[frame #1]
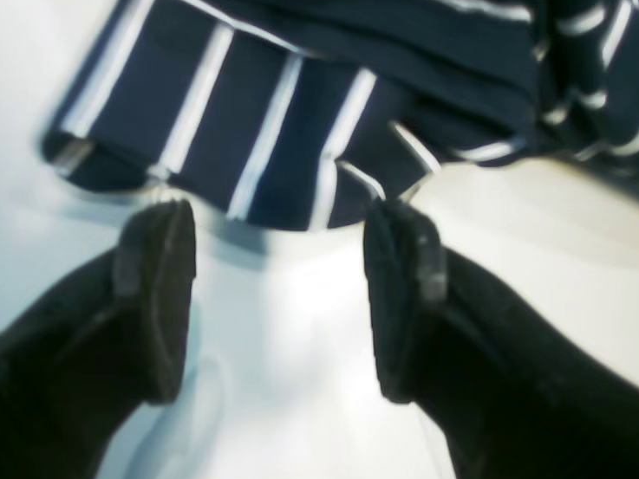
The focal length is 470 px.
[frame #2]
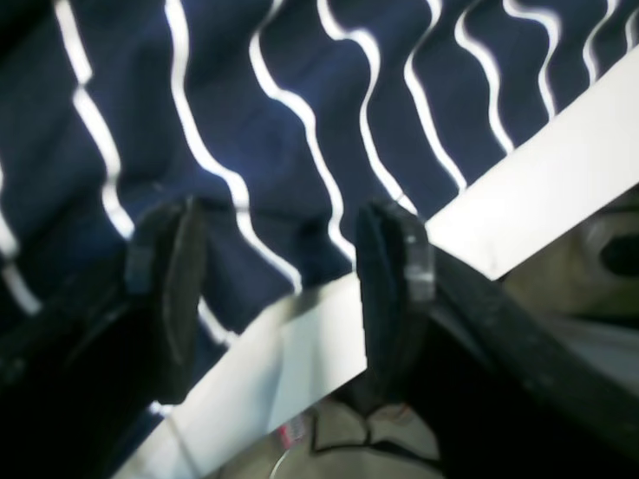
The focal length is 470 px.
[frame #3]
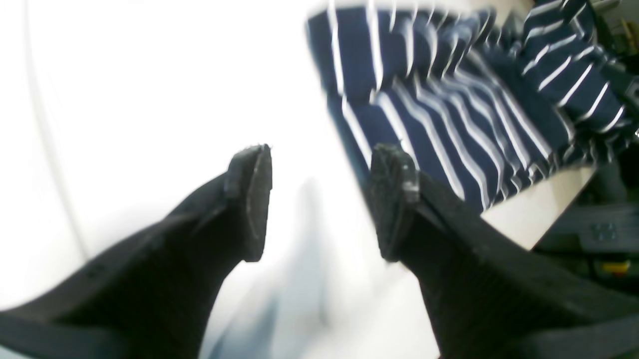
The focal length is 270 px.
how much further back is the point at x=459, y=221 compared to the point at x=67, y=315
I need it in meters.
approx. 0.024 m
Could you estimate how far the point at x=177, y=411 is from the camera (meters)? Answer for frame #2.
approx. 0.124 m
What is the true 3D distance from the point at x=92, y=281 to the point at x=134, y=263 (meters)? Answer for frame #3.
approx. 0.007 m
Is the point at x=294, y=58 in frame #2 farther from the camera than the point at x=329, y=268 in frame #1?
no
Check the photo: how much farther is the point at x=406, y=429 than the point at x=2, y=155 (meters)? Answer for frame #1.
approx. 0.031 m
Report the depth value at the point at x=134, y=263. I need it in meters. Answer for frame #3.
approx. 0.056 m
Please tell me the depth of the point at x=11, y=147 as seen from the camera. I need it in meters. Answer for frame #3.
approx. 0.104 m
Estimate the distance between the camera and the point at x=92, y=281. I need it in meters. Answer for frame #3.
approx. 0.051 m
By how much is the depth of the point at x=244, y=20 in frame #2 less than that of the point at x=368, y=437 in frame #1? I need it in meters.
0.060 m
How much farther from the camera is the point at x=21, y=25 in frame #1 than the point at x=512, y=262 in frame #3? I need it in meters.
0.097 m
